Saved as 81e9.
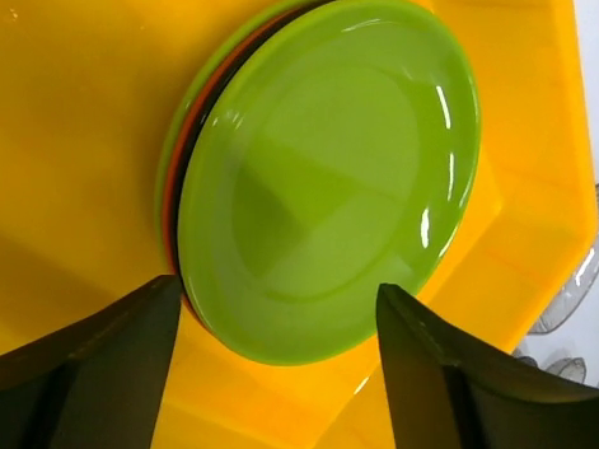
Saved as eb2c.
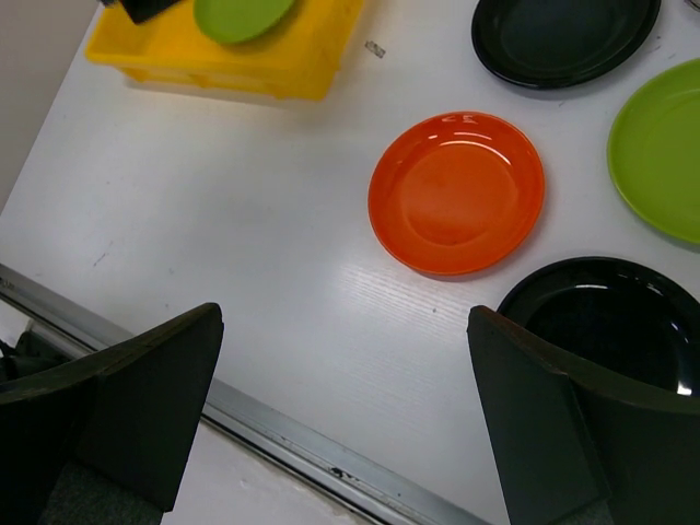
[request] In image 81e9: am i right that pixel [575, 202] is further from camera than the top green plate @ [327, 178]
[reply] yes
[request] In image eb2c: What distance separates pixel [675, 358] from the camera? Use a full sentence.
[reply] Pixel [675, 358] lies at roughly 11.4in from the camera.
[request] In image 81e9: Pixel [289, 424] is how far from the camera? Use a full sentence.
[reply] Pixel [289, 424] has a depth from the camera of 11.6in.
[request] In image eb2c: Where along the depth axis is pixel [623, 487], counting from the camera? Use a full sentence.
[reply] The range from the camera to pixel [623, 487] is 2.5in.
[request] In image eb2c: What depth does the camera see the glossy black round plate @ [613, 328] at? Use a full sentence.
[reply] Relative to the camera, the glossy black round plate @ [613, 328] sits at a depth of 12.2in.
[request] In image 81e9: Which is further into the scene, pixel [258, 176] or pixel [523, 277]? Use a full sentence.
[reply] Between pixel [523, 277] and pixel [258, 176], the one that lies farther from the camera is pixel [523, 277].
